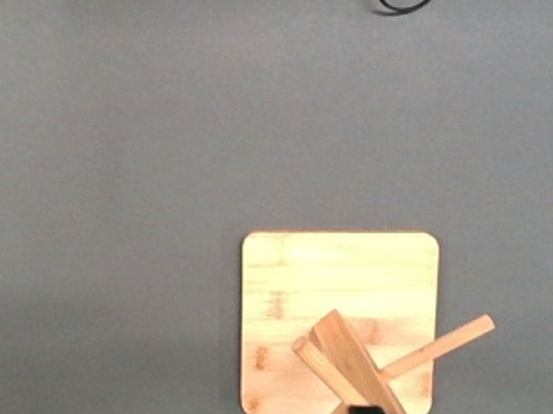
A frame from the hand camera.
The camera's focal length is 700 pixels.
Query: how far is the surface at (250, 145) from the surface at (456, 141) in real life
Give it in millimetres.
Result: 169
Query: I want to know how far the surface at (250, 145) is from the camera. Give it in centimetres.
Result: 58.1
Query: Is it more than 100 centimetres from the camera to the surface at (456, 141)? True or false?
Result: false
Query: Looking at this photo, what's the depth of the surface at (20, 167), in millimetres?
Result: 562
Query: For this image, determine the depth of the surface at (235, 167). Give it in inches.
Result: 22.9
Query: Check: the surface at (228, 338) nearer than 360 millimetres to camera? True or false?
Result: false
